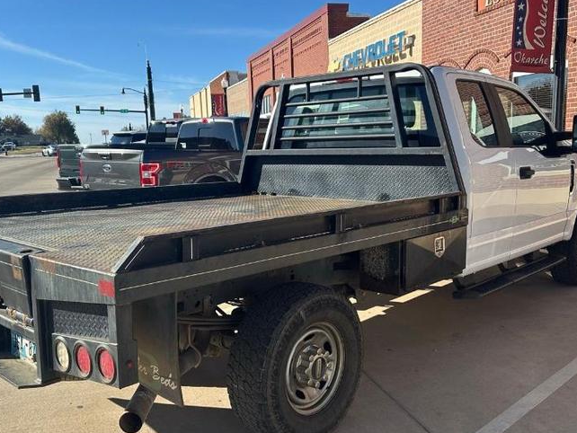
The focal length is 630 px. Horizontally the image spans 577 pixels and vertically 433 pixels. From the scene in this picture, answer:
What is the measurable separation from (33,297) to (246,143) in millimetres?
3626

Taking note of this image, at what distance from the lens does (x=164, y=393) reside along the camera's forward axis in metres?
2.82

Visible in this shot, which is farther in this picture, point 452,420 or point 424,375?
point 424,375

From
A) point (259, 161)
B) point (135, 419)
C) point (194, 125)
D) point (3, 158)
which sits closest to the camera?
point (135, 419)

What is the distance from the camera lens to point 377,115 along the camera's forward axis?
512 cm

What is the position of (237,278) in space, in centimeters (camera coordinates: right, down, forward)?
(-24, 30, 300)

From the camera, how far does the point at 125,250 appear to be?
10.3 feet

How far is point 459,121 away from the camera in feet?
15.3

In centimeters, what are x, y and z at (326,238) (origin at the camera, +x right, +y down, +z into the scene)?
(20, 12, 334)

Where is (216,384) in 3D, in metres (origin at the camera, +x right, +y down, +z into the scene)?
(-0.52, 1.20, 4.43)

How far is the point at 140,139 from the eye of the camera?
20.4m

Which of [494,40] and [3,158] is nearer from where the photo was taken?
[494,40]

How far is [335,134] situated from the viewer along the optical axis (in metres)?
5.45

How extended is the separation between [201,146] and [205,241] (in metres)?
9.63

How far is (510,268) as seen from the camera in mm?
5838

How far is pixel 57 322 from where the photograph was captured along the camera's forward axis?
2817 millimetres

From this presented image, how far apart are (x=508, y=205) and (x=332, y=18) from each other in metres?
21.2

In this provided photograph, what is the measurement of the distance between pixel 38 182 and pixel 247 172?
20.4 metres

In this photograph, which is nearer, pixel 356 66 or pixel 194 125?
pixel 194 125

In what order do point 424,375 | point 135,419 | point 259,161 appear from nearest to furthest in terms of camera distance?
point 135,419 < point 424,375 < point 259,161

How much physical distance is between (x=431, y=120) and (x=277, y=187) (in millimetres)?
1643

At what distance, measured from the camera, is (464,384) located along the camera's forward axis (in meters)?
4.36

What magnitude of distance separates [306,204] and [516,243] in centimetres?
188
